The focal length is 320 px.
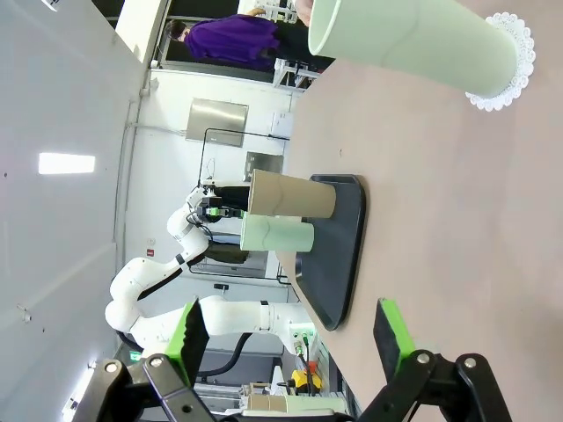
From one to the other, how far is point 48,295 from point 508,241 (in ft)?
10.163

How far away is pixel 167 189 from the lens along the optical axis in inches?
161.49

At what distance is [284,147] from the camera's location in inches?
169.70

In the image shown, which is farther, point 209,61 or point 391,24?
point 209,61

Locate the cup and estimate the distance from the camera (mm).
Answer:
[413,40], 172 mm

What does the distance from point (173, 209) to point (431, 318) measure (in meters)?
4.212

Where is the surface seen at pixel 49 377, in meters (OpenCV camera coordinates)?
(-2.177, 1.455, 2.102)

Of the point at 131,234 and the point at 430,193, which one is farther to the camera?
the point at 131,234

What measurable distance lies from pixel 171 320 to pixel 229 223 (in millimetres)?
3382

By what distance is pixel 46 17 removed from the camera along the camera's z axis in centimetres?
142.8

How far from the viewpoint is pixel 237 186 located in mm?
4054

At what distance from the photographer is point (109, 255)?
361.6cm

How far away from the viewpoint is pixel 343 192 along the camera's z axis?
0.555 metres

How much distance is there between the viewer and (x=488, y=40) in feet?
0.568

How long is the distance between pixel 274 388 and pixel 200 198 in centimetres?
85.1

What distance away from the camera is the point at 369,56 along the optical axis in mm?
191

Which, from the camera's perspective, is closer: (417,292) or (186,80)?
(417,292)

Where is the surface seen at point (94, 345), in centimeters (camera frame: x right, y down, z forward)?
(-234.0, 154.3, 321.0)
